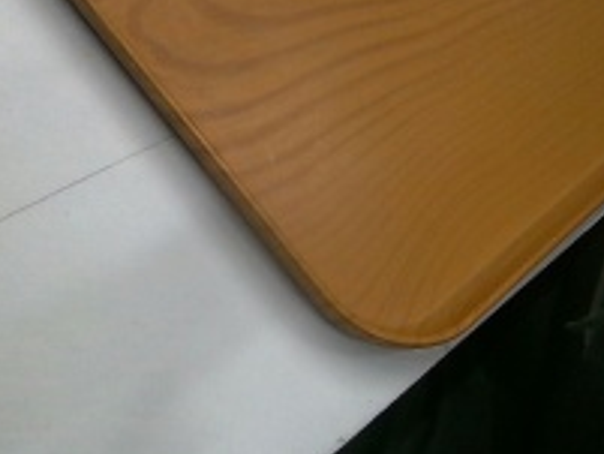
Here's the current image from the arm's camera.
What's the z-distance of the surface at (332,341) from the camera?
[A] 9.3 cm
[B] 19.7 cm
B
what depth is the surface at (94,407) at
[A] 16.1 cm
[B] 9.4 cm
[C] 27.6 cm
A
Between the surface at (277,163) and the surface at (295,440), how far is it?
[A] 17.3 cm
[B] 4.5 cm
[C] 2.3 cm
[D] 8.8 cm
D
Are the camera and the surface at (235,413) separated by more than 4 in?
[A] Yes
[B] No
A
